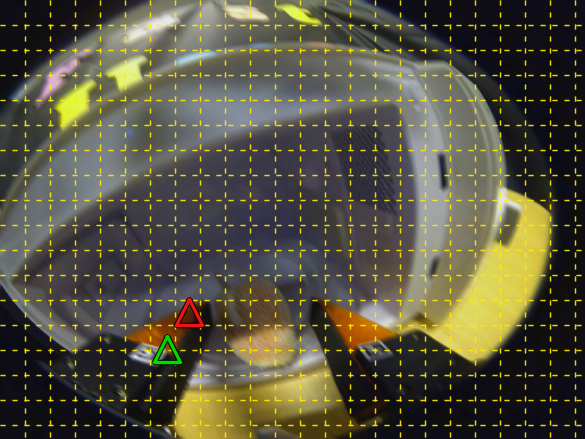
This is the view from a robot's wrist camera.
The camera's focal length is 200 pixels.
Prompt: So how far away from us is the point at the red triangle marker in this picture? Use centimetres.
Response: It's 11.0 cm away.

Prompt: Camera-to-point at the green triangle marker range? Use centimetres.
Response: That's 6.1 cm.

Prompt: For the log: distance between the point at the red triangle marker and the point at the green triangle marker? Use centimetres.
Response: Roughly 5.0 cm.

